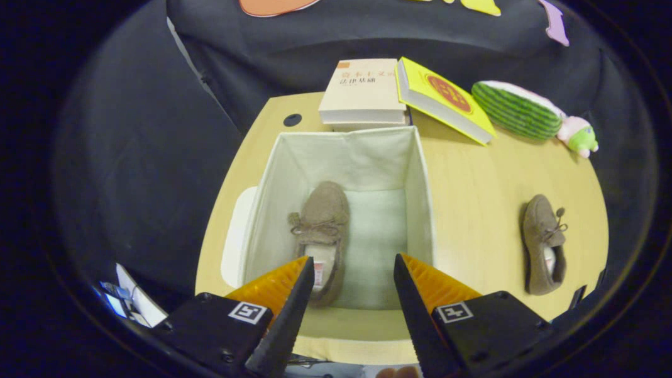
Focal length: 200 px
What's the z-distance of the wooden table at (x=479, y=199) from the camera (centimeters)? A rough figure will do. 31
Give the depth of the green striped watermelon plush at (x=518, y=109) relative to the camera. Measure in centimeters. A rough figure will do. 29
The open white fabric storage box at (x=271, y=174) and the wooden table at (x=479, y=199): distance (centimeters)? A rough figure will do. 36
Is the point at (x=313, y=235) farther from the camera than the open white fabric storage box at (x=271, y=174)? Yes
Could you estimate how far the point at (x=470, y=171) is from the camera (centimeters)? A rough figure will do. 35
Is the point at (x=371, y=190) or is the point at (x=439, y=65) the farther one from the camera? point at (x=439, y=65)
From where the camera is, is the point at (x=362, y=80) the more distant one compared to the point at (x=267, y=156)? No
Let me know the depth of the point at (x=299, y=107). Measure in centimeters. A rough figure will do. 59
